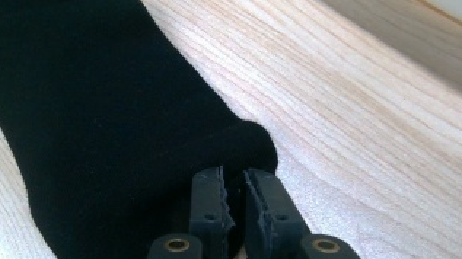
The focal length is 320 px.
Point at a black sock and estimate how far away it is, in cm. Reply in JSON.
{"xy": [117, 124], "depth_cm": 11.5}
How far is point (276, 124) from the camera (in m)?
0.126
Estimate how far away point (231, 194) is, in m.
0.096
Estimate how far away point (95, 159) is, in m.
0.109
